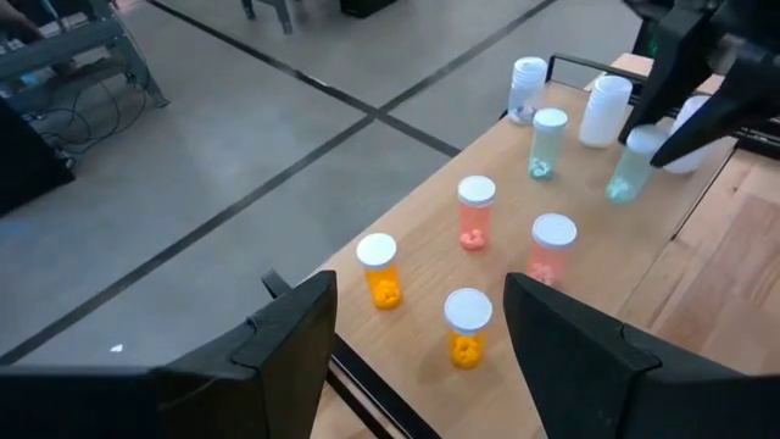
<question>is the pink bottle at (478, 187) less than 1 cm across
Answer in JSON.</question>
<answer>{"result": false}</answer>
<question>where is the orange bottle at (467, 305) relative to the pink bottle at (478, 187) in camera left/right, up/down, forward/back terms? In cm, please. No need to be exact. Positive means right and down and forward. Answer in JSON.</question>
<answer>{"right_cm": -2, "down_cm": 7, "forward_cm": -6}</answer>
